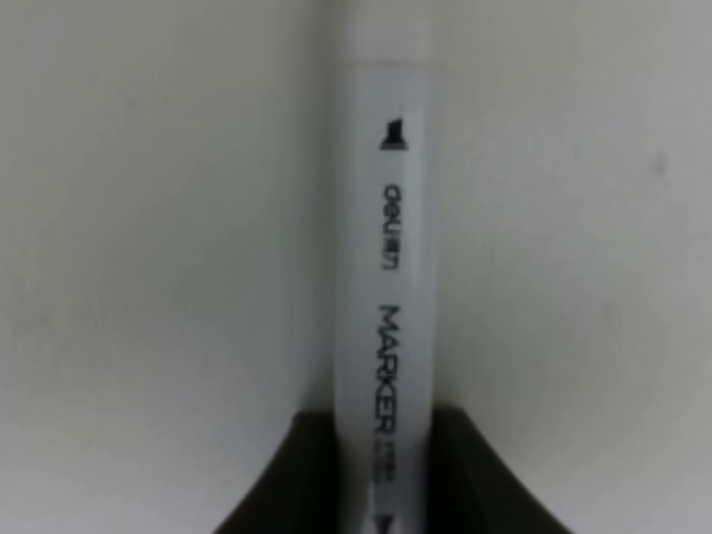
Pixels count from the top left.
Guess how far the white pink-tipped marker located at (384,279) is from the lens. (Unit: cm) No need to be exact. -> I'd say 10cm.
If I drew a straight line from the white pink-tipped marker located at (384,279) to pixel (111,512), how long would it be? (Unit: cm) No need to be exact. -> It's about 6cm.
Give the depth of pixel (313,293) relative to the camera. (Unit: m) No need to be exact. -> Roughly 0.11m.
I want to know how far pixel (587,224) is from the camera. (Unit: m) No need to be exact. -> Estimated at 0.12m.
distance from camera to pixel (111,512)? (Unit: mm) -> 106mm.
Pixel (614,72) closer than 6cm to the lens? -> No
